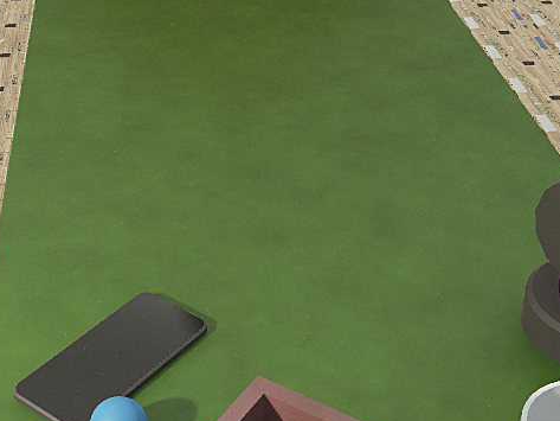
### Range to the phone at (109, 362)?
722 millimetres

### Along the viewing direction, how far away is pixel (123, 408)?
644 millimetres

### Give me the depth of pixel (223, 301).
794 millimetres

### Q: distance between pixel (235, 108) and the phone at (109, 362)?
408 millimetres

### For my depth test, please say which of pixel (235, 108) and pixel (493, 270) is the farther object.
Pixel (235, 108)

